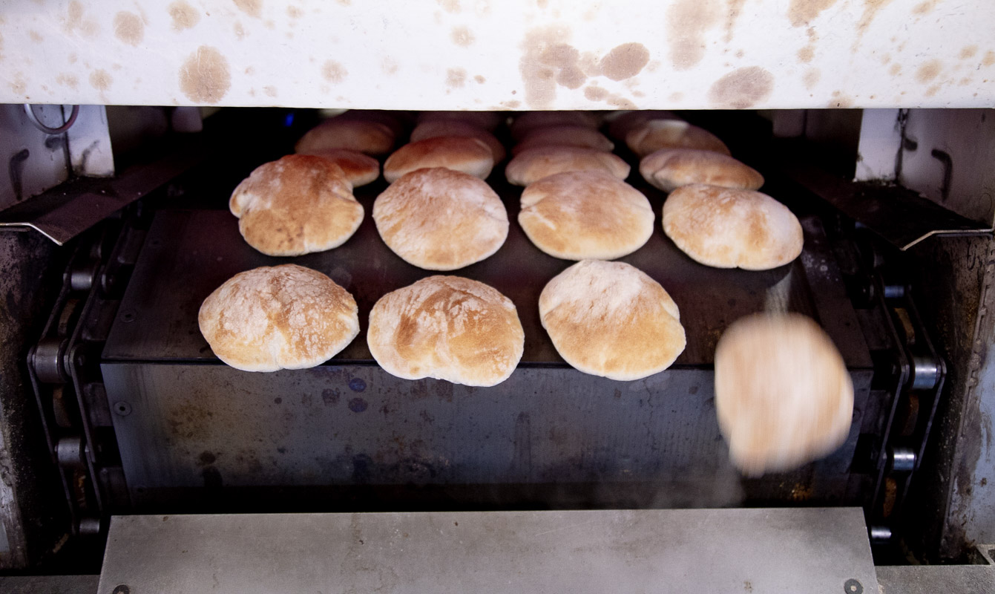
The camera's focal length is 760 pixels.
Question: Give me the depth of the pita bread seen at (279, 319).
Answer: roughly 29.4 inches

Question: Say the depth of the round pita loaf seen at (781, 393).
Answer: roughly 29.8 inches

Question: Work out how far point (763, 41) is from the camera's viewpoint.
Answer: roughly 24.6 inches

